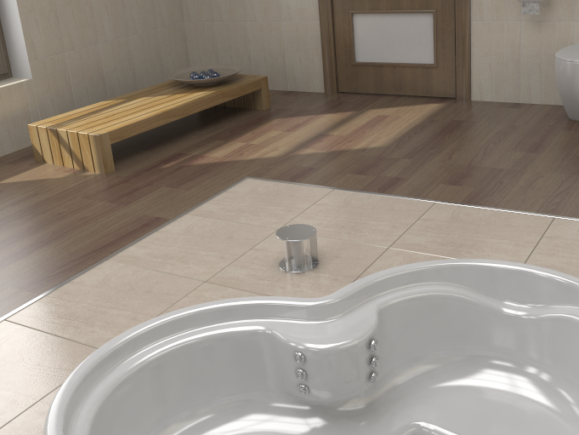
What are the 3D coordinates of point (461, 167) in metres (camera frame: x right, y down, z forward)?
(0.83, -0.24, 3.65)

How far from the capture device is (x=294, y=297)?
100 inches

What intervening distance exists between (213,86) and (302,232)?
232 cm

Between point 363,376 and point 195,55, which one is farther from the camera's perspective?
point 195,55

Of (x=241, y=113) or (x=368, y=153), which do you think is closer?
(x=368, y=153)

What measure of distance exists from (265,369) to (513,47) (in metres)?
2.88

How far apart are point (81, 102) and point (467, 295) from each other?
326cm

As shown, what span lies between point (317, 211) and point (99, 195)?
45.3 inches

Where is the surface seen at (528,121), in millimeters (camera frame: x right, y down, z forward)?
(1359, -547, 4268)

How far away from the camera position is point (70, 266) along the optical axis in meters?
2.98

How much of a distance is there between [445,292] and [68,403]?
1.31 metres

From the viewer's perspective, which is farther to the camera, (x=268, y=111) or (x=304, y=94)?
(x=304, y=94)

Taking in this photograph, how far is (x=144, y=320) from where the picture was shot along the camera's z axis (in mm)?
2532

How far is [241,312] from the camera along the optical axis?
2555mm

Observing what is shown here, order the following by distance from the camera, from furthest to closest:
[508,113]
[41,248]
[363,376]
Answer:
[508,113] > [41,248] > [363,376]

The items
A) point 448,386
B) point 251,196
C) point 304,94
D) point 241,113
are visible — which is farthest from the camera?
point 304,94

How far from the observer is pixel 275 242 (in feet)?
9.92

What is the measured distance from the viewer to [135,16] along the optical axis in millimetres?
5319

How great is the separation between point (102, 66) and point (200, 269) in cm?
274

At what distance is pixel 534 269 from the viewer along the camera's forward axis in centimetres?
258

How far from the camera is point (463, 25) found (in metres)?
4.62

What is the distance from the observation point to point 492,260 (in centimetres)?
267

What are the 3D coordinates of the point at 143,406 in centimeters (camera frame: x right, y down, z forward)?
(-47, 60, 243)
